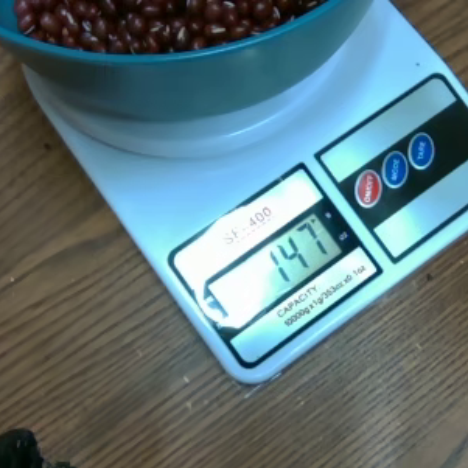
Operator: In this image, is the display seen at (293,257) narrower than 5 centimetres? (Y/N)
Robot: Y
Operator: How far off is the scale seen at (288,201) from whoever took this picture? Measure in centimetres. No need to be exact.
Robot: 21 centimetres
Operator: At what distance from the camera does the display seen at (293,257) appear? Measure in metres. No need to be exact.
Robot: 0.20 metres
